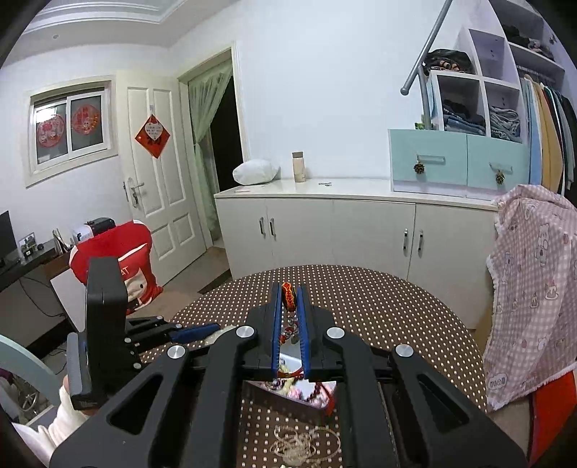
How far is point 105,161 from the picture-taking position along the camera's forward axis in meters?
1.24

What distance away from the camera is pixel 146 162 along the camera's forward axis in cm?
155.0

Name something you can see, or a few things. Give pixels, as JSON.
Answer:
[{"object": "thin pale chain", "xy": [307, 443]}]

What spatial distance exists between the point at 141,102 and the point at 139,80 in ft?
0.75

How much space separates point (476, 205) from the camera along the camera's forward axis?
2.185 feet

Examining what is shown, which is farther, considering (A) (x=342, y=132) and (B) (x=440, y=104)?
(A) (x=342, y=132)

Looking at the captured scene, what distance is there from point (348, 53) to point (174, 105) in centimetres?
169.4

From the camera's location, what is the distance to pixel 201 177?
7.368 ft

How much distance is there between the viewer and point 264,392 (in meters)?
0.19

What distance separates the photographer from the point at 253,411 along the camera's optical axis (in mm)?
215

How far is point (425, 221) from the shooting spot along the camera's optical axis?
0.81m

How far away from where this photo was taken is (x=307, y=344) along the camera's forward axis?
76mm

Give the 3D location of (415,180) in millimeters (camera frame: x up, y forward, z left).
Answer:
(241, 855, -568)

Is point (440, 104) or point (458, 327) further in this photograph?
point (440, 104)

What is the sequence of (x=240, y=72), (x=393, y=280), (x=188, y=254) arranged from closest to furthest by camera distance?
(x=393, y=280) → (x=240, y=72) → (x=188, y=254)

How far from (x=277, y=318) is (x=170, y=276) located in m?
2.13

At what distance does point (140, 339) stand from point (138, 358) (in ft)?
0.12

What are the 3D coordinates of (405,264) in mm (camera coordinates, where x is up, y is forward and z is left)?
(-137, 919, -539)
